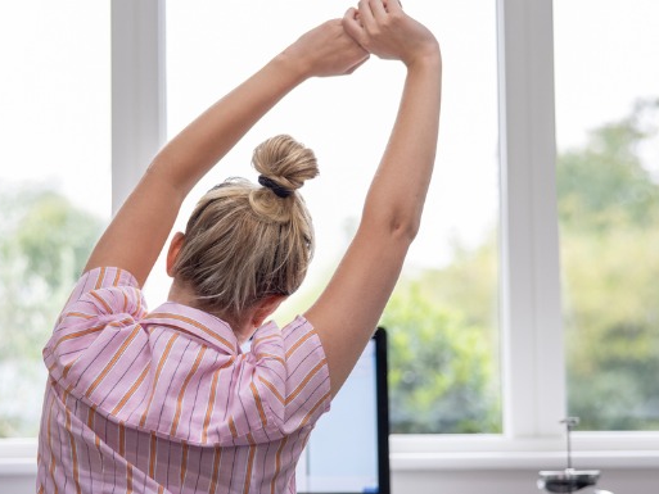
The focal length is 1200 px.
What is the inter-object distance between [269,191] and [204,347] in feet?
0.54

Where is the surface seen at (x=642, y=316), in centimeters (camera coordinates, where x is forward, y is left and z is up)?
(269, -69, -15)

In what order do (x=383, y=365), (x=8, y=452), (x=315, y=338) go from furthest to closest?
1. (x=8, y=452)
2. (x=383, y=365)
3. (x=315, y=338)

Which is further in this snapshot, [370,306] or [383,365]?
[383,365]

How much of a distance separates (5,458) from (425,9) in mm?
1357

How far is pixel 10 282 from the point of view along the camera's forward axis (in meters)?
2.62

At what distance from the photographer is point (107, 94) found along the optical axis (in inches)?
105

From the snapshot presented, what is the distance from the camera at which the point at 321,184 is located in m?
2.66

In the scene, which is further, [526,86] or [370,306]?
[526,86]

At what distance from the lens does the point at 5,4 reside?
8.84 feet

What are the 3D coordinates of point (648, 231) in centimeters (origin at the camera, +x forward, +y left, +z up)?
(271, -71, 3)

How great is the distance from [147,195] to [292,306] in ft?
4.80

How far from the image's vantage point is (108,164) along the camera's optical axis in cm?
266

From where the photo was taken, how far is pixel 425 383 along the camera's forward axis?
2629mm

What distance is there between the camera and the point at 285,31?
2.71 meters

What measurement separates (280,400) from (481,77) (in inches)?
70.7

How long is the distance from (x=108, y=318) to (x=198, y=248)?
105 millimetres

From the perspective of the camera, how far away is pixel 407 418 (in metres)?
2.62

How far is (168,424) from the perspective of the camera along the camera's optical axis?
3.35 feet

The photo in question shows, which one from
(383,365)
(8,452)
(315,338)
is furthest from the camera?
(8,452)

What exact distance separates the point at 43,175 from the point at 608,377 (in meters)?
1.33

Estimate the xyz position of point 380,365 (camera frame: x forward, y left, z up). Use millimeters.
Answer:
(2147, -91, -211)

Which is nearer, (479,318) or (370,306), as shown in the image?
(370,306)
